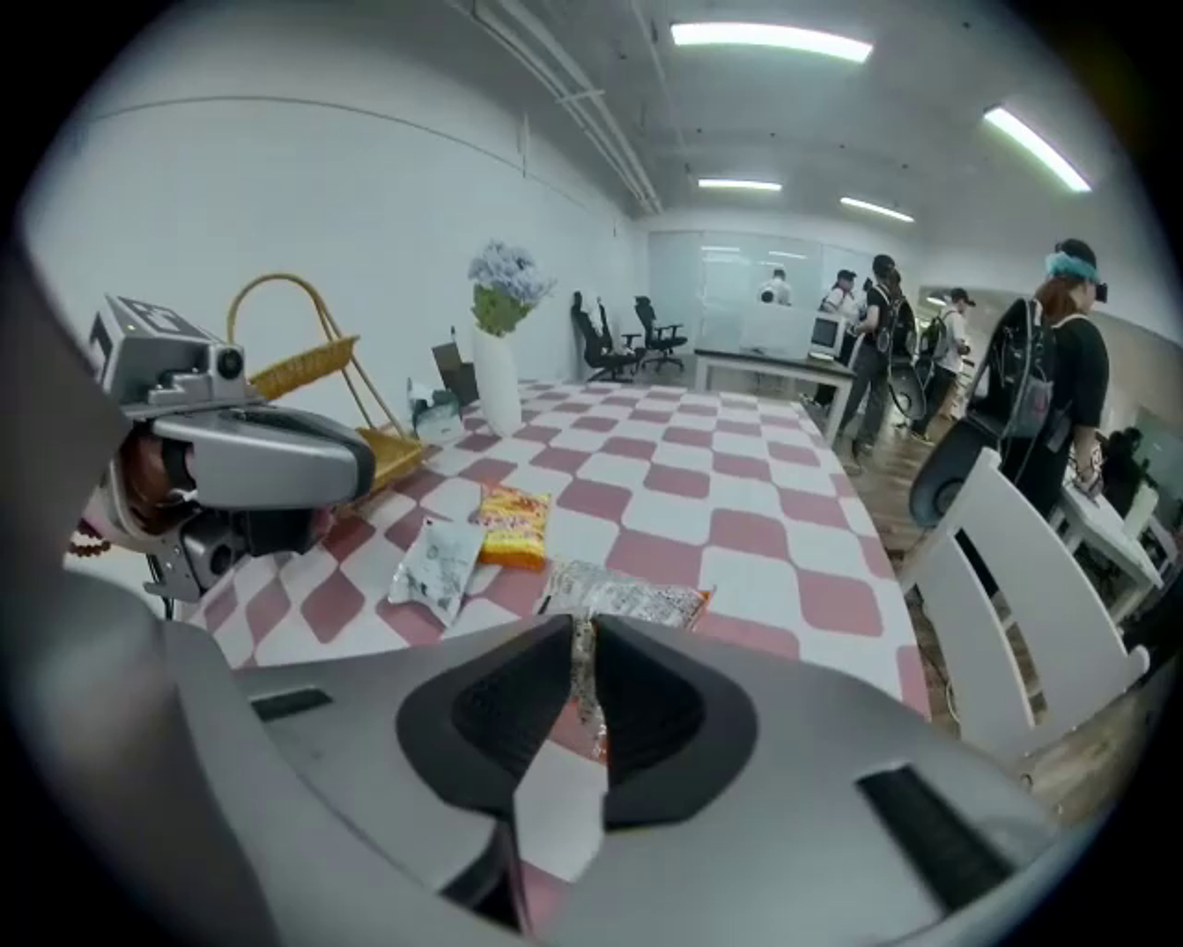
breadth of the orange snack bag (mm): 63
closest between the orange snack bag and the basket at column 396, row 452: orange snack bag
sensor-to-white packet at column 433, row 574 distance (mm): 229
